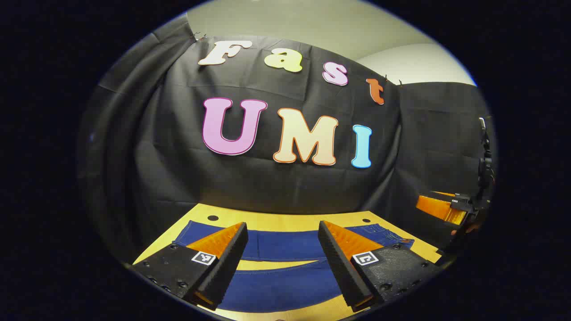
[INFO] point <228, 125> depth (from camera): 57.7 cm
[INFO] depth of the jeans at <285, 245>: 42.6 cm
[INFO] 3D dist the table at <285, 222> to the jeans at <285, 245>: 18.3 cm
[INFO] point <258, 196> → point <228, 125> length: 40.7 cm
